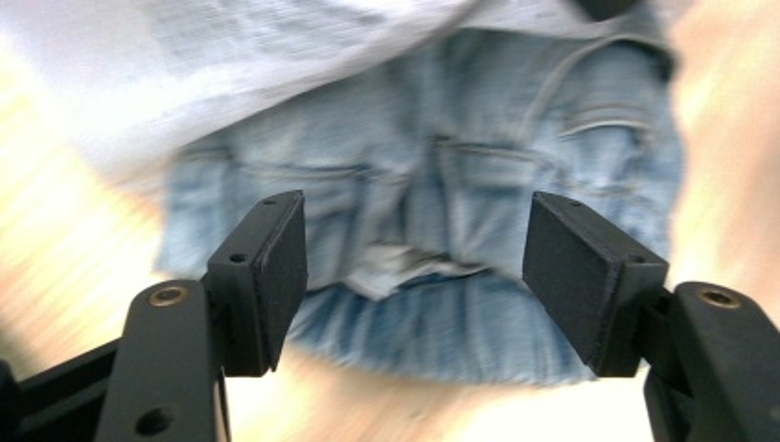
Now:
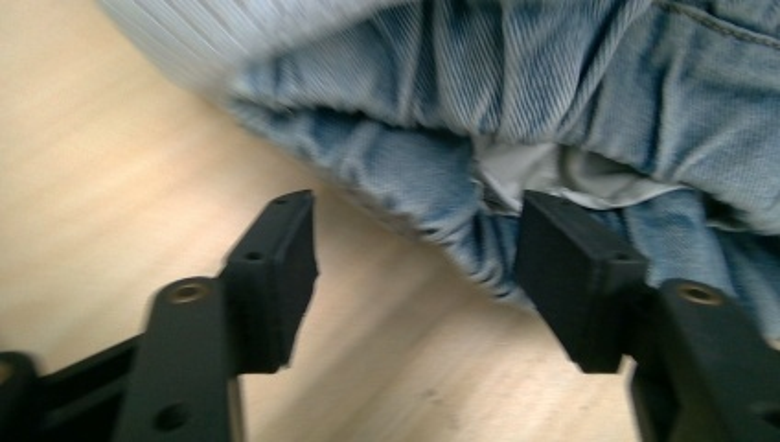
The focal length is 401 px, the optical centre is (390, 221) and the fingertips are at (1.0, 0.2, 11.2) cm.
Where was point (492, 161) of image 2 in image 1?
[425, 236]
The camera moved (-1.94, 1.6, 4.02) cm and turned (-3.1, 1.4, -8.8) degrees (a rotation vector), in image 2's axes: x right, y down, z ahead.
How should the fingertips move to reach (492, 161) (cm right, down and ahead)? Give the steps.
In image 1: (425, 236)
Lens distortion: small
Without the rotation = (425, 236) rotated by (3.1, -1.4, 8.8) degrees = (414, 219)
Disparity in x = 414 - 492 = -78 px
Pixels from centre = 414 - 390 = 24 px
Depth = (focal length · move right - pixels from centre · move ahead) / disparity = (401 · (-1.94) - 24 · 4.02) / (-78) = (-777.94 - 96.48) / (-78) = -874.42 / (-78) = 11.2 cm
Right of the camera = (x - centre x) · depth / focal length = (492 - 390) · 11.2 / 401 = 2.8 cm
Down from the camera = (y - centre y) · depth / focal length = (161 - 221) · 11.2 / 401 = -1.7 cm
From the fingertips = (right, down, depth) - fingertips = (2.8, -1.7, 11.2) - (1.0, 0.2, 11.2) = (1.8, -1.9, 0.0) cm
Between the fingers? maybe
